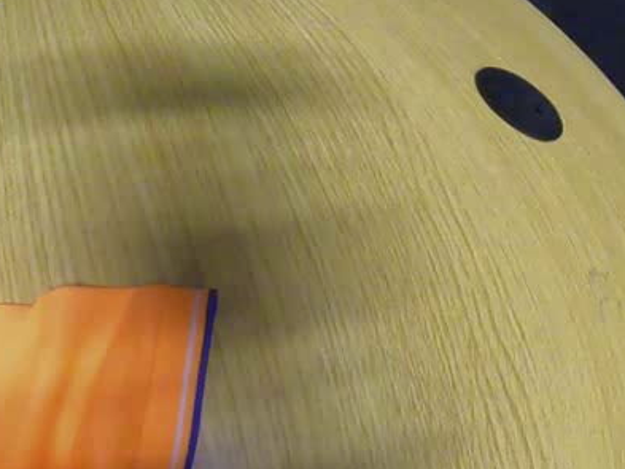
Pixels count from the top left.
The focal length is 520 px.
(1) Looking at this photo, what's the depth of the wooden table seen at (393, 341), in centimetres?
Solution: 16.7cm
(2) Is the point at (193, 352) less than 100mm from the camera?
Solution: no
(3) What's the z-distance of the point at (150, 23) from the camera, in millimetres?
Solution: 224mm
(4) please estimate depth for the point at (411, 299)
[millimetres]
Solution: 177mm
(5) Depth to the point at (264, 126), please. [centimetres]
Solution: 20.1cm
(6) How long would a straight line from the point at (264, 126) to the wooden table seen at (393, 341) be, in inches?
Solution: 4.1in
